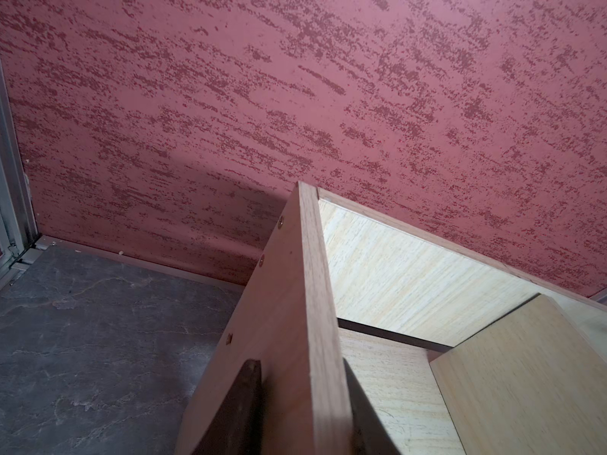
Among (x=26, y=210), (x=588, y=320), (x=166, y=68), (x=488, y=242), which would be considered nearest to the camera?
(x=588, y=320)

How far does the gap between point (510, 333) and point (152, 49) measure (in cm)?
43.4

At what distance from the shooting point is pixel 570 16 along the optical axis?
0.293 metres

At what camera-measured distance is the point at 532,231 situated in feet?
1.669

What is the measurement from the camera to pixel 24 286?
0.350 metres

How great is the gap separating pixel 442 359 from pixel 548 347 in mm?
82

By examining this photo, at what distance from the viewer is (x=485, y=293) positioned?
0.191 metres

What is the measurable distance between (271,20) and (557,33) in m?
0.329

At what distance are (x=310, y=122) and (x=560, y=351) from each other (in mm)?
317

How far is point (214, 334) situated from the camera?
426mm

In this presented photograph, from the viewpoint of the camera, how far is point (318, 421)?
2.38 inches

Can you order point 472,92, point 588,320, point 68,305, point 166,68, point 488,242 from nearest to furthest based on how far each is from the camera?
point 588,320
point 166,68
point 472,92
point 68,305
point 488,242

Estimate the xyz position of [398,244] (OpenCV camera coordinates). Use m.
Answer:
(0.057, 0.009, 0.157)

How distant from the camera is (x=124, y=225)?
43.3 centimetres

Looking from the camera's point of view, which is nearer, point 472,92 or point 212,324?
point 472,92

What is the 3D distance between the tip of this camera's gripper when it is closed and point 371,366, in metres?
0.158

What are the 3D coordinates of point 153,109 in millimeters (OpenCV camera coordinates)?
(-195, -143, 324)

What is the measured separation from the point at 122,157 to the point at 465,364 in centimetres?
46.9

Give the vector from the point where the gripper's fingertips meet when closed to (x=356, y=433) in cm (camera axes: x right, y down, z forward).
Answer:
(1.6, -0.2, -3.2)

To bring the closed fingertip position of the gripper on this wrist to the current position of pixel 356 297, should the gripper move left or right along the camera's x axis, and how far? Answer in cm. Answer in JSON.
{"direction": "right", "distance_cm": 4.1}

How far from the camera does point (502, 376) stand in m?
0.199

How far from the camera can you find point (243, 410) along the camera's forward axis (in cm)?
6.9

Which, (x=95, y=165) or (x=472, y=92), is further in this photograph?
(x=95, y=165)

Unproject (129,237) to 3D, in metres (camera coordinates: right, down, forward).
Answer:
(-0.314, 0.017, 0.451)

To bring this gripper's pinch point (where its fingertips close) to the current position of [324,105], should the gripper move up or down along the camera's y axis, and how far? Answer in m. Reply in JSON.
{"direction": "up", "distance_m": 0.199}

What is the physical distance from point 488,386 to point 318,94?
12.85 inches
